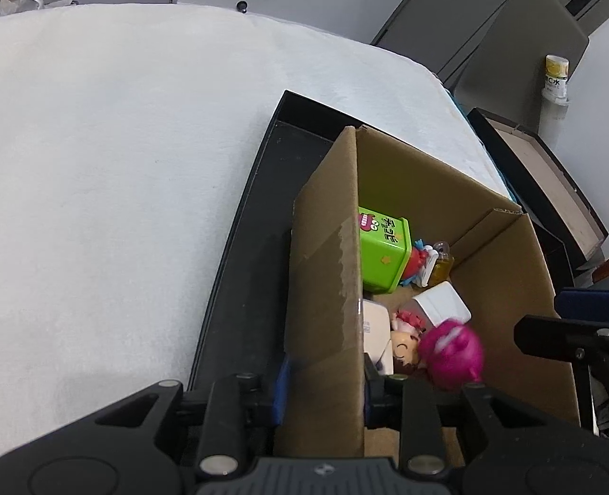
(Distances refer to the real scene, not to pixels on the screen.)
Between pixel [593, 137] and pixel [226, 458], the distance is 43 inches.
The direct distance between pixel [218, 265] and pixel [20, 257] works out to 5 inches.
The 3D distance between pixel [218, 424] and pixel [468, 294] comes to 10 inches.
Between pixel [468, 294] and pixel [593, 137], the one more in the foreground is pixel [468, 294].
